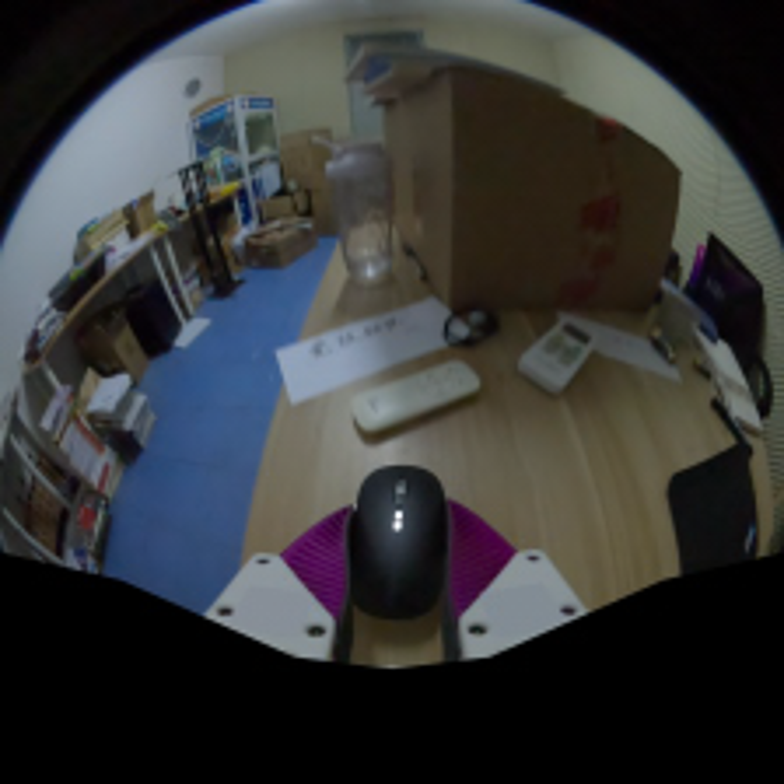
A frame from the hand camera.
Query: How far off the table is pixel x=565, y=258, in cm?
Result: 8.4 cm
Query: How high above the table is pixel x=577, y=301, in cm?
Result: 1.7 cm
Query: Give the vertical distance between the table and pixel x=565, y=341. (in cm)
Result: 1.8 cm
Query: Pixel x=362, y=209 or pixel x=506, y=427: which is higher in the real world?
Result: Pixel x=362, y=209
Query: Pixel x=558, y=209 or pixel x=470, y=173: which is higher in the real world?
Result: Pixel x=470, y=173
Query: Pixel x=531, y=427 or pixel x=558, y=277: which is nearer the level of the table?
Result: Pixel x=531, y=427
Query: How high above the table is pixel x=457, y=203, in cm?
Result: 14.4 cm
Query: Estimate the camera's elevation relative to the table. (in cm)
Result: 21.5 cm
